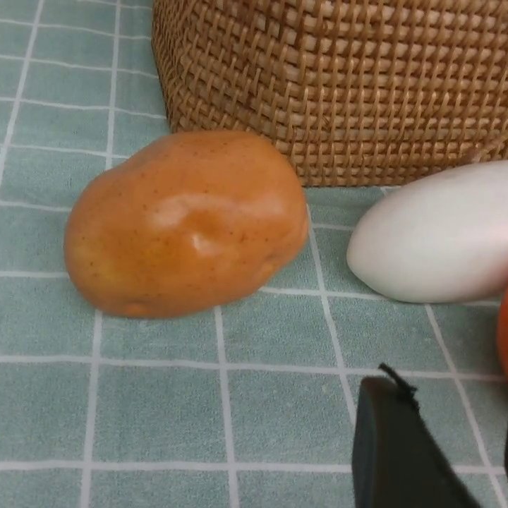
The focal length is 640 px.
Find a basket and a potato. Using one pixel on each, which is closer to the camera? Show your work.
Basket: at (391, 78), depth ≈ 28.4 cm
Potato: at (186, 222), depth ≈ 21.6 cm
Compare the depths: 21.6 < 28.4
Answer: potato
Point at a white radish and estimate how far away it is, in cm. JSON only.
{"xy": [475, 229], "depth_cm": 26.0}
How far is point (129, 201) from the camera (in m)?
0.216
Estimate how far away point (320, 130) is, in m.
0.297
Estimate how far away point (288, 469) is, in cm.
21.9
